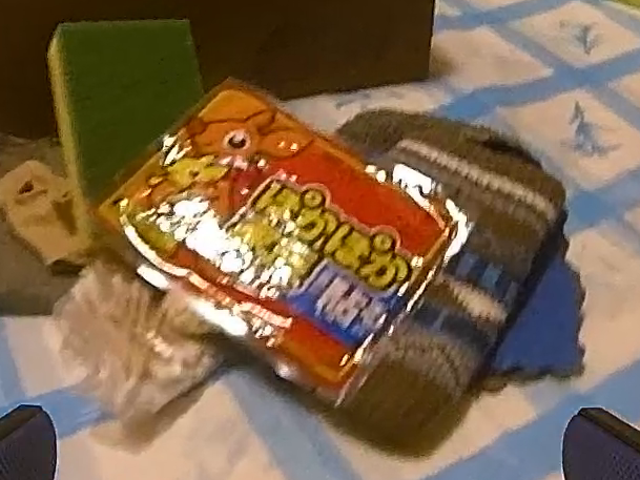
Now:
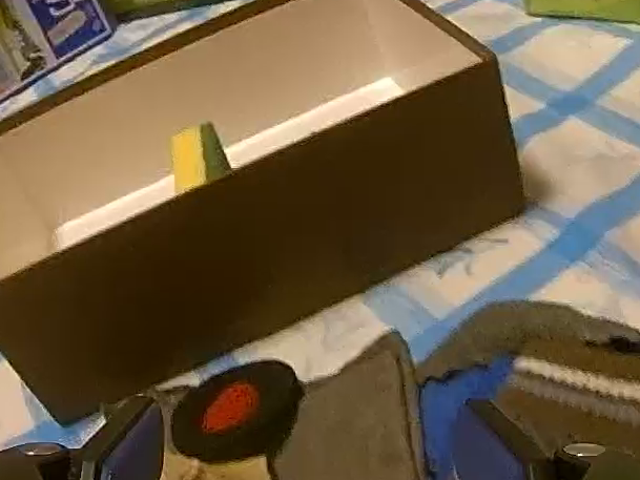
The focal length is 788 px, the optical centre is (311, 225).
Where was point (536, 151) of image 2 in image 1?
[446, 42]
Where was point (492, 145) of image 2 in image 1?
[413, 1]
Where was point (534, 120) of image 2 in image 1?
[448, 21]
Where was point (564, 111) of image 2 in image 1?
[478, 22]
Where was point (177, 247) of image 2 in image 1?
[117, 0]
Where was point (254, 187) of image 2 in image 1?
out of view
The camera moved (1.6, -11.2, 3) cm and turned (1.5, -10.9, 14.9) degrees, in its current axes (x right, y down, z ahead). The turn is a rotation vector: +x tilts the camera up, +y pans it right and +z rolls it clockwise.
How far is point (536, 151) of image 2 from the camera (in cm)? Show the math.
In image 1: (446, 42)
Lens distortion: too large to triangulate
Depth ≈ 55.0 cm
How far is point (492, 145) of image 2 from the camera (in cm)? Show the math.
In image 1: (413, 1)
Lens distortion: too large to triangulate
Depth ≈ 47.1 cm
